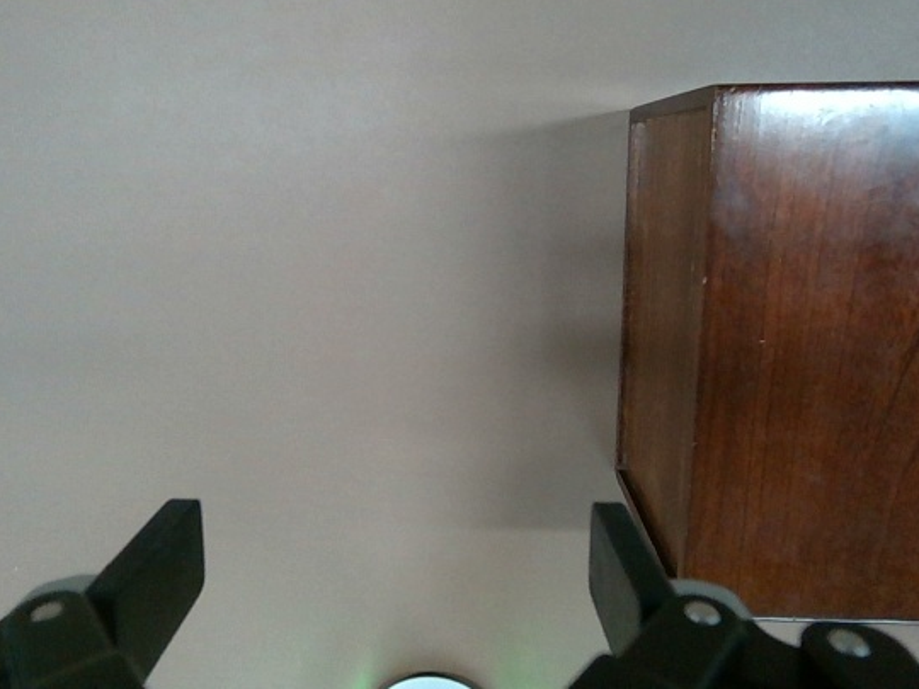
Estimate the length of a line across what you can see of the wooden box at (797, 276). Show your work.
Actual size ≈ 33.7 cm
Opposite edges: (797, 85), (797, 614)
Size in the image = 614 − 85 = 529 px
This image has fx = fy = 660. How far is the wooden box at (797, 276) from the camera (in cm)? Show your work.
Distance from the camera = focal length × actual size / size in the image = 660 × 33.7 / 529 = 42.0 cm
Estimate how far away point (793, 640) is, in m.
0.587
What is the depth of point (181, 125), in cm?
60.2
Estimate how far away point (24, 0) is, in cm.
58.8
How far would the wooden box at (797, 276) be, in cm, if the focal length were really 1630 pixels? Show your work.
Distance from the camera = focal length × actual size / size in the image = 1630 × 33.7 / 529 = 103.8 cm
